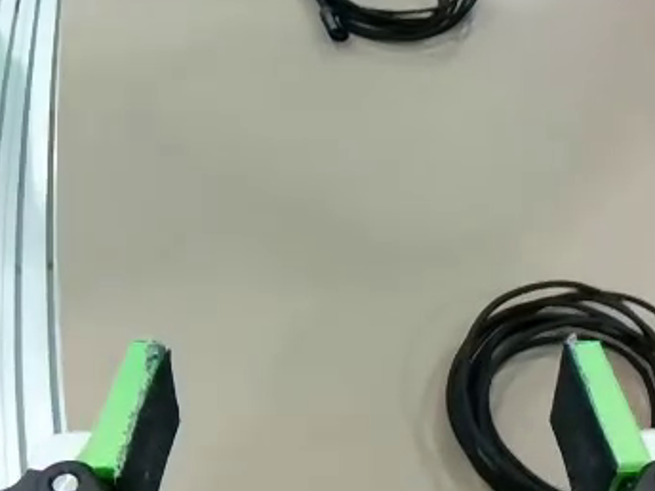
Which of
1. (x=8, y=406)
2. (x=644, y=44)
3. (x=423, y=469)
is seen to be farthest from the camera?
(x=644, y=44)

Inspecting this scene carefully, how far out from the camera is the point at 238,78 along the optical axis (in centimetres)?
51.2

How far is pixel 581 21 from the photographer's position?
0.572 m

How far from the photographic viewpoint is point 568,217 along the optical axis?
1.434 feet

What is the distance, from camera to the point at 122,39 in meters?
0.539

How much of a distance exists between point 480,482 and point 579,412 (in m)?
0.232

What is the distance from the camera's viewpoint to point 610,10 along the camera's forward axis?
58.7 centimetres

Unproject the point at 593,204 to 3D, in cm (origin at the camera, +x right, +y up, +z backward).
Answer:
(18.1, 2.6, -44.5)

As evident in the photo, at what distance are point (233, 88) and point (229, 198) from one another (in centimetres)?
10.8

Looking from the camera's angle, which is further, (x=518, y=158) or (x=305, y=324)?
(x=518, y=158)

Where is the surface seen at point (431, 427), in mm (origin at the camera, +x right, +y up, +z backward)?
(54, -96, -352)

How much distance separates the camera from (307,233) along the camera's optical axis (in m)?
0.426

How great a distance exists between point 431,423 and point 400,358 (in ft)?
0.136

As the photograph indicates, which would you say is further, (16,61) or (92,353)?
(16,61)

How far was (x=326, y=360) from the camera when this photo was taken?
1.226 feet

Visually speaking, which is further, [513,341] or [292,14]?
[292,14]

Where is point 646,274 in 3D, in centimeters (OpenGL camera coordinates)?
(20.5, -2.2, -41.1)

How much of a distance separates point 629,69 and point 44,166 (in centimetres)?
55.9

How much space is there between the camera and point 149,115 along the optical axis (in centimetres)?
48.5

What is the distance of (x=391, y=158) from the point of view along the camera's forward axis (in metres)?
0.465

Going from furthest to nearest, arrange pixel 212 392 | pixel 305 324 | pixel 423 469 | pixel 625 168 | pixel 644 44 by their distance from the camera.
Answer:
1. pixel 644 44
2. pixel 625 168
3. pixel 305 324
4. pixel 212 392
5. pixel 423 469

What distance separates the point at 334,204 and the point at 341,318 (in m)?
0.084

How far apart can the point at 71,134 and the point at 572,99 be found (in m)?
0.382
